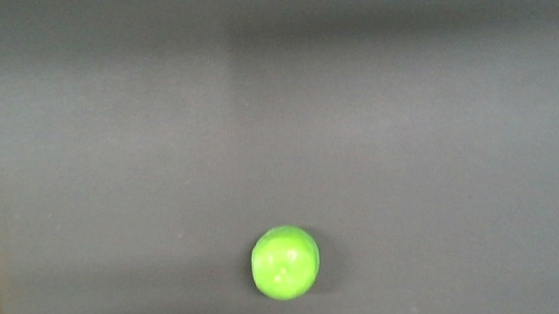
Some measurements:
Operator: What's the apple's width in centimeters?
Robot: 7.4 centimeters.
